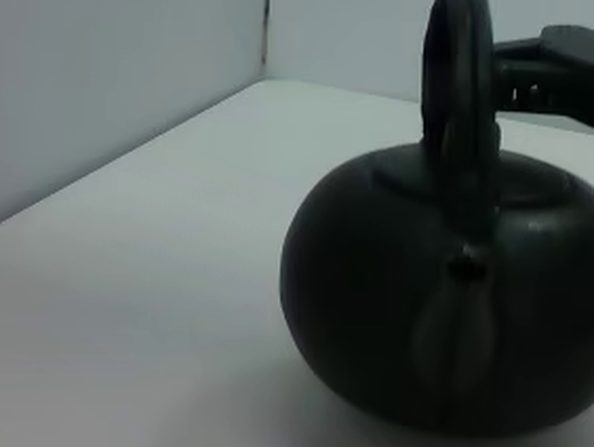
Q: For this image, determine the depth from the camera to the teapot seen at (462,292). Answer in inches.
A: 17.1 in.
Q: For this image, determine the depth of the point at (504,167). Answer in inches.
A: 18.5 in.
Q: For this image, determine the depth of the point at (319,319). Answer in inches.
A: 18.3 in.
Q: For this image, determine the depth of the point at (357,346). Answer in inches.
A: 17.9 in.
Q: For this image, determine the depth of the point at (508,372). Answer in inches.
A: 17.4 in.
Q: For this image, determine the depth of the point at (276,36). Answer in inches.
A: 36.4 in.
